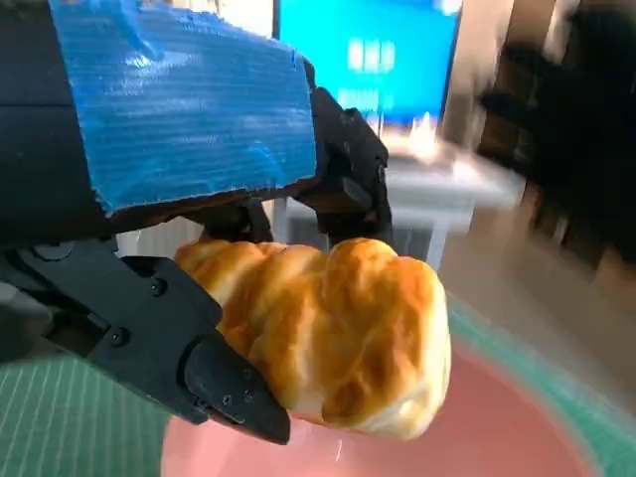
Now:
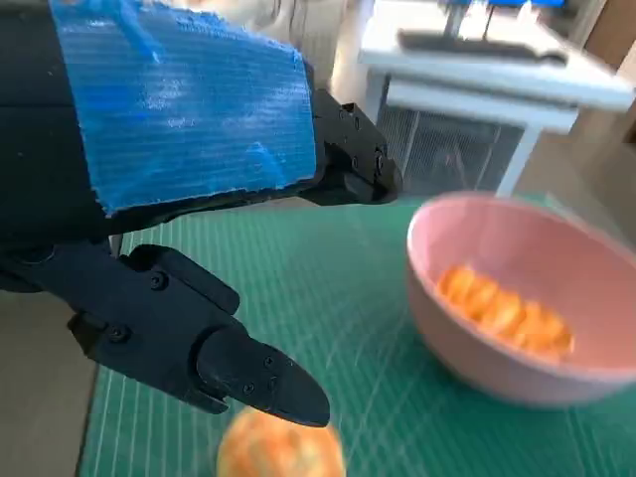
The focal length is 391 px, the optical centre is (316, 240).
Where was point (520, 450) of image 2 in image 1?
out of view
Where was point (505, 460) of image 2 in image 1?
out of view
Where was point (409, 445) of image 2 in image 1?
out of view
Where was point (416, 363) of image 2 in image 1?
out of view
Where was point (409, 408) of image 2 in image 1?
out of view
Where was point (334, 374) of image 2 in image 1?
out of view
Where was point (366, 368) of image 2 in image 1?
out of view
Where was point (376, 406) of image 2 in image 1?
out of view
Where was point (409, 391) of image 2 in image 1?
out of view
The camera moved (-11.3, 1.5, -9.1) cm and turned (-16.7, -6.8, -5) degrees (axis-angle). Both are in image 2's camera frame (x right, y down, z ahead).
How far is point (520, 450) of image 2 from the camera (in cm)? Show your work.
In image 1: out of view, so can't triangulate
Depth ≈ 25.5 cm
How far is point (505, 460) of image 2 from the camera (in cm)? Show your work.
In image 1: out of view, so can't triangulate
Depth ≈ 25.0 cm
